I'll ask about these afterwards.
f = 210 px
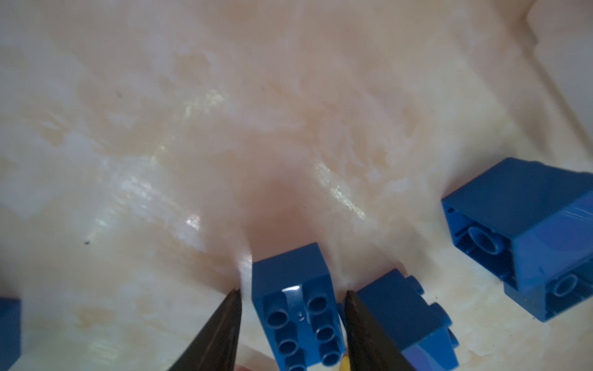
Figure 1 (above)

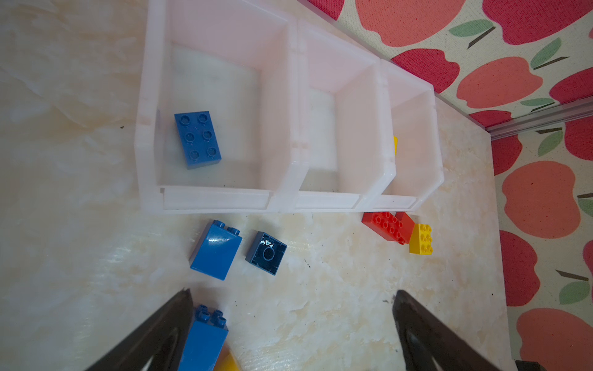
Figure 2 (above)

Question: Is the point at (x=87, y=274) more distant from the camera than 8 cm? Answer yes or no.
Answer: yes

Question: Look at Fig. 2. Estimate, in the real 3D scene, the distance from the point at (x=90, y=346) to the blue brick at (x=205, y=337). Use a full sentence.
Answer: The distance from the point at (x=90, y=346) to the blue brick at (x=205, y=337) is 9 cm.

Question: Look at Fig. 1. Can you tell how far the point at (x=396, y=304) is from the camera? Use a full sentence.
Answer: From the lens, the point at (x=396, y=304) is about 10 cm away.

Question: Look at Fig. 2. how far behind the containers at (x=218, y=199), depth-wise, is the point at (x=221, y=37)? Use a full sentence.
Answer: The range offset of the point at (x=221, y=37) beyond the containers at (x=218, y=199) is 3 cm.

